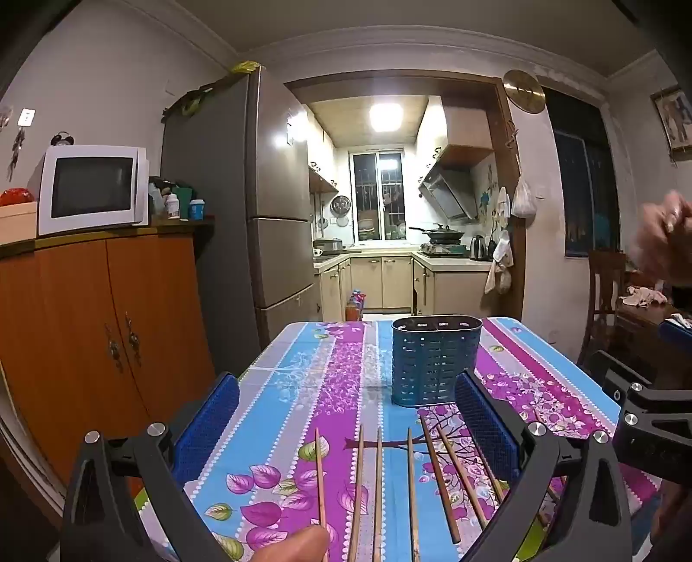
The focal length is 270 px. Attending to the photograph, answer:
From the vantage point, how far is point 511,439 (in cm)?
6.4

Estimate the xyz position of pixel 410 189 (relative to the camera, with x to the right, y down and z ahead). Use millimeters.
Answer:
(930, -1509, 3522)

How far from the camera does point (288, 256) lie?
1.18 meters

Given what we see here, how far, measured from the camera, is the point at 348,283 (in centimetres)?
308.7

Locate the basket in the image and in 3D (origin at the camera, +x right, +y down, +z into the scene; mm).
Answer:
(434, 361), at (142, 105, 397)

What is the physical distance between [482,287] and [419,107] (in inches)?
75.00

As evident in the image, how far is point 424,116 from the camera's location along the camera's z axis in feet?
7.39

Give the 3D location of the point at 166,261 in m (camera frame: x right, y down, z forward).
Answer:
(-0.621, -0.116, 0.769)

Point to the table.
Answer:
(285,363)

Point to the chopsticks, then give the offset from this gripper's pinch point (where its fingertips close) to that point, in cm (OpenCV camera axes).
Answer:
(378,488), offset (4.1, 19.9, 12.6)

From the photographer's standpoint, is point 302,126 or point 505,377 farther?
point 302,126

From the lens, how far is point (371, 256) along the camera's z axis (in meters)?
3.33

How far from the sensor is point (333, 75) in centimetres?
131.8

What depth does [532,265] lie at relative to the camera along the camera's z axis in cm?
139.1

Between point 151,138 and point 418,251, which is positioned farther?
point 418,251

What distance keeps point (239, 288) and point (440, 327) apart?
32.14 inches

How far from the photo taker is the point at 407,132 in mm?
2865

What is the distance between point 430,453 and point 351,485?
0.386 ft

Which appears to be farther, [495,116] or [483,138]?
[483,138]

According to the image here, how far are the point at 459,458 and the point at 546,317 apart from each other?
1.69 m
